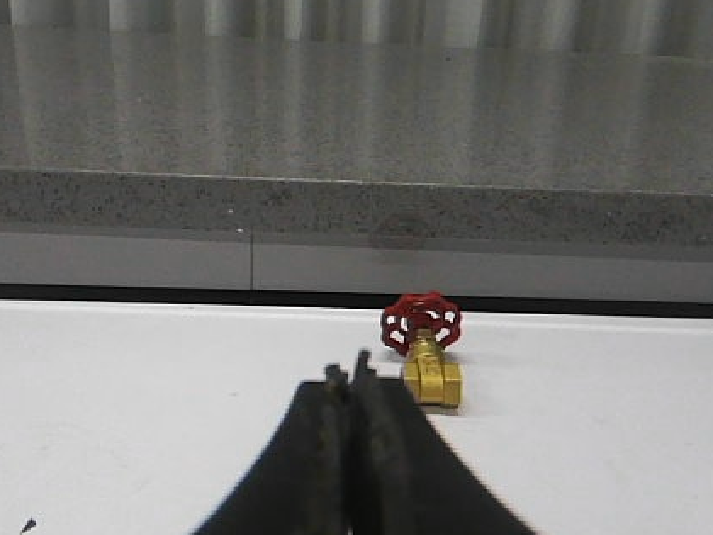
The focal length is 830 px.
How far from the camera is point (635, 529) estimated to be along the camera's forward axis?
1.330 ft

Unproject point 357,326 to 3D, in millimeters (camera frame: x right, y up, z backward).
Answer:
(1, -42, -584)

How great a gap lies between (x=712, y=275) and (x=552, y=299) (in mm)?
114

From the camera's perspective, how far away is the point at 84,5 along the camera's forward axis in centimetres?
112.8

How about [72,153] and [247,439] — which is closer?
[247,439]

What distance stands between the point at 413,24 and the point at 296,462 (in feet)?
3.531

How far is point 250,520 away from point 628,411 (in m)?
0.455

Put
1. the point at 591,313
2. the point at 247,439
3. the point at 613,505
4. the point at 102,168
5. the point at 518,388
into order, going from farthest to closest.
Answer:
the point at 591,313, the point at 102,168, the point at 518,388, the point at 247,439, the point at 613,505

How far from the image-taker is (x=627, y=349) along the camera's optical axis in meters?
0.570

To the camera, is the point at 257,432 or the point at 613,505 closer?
the point at 613,505

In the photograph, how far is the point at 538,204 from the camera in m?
0.576

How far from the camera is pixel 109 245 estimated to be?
585 mm

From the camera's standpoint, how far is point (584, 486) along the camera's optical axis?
432mm

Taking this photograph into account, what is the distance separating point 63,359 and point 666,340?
40.4 centimetres

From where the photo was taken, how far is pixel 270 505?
8.6 cm

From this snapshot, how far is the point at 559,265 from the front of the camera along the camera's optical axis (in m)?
0.600

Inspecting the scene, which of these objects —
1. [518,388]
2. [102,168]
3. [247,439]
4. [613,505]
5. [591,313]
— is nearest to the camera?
[613,505]

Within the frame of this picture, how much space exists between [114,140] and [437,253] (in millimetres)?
259

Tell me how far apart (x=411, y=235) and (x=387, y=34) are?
0.588 metres

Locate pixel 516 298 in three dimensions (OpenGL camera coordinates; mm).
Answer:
(117, -22, -612)

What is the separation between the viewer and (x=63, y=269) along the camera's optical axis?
1.946ft

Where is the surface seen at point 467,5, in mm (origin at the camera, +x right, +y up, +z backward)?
(145, 342, -1082)

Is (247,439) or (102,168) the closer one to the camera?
(247,439)
